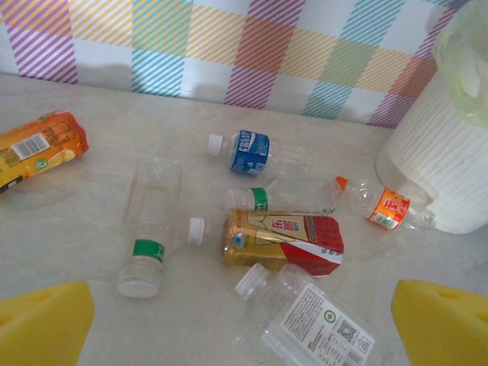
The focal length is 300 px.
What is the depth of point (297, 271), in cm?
32.8
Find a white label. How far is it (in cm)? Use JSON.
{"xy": [313, 316], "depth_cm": 29.9}
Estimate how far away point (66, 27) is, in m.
0.45
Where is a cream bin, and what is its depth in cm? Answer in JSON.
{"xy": [450, 152], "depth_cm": 43.5}
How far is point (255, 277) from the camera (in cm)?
31.9
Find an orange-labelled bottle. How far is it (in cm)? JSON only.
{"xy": [385, 206], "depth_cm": 45.0}
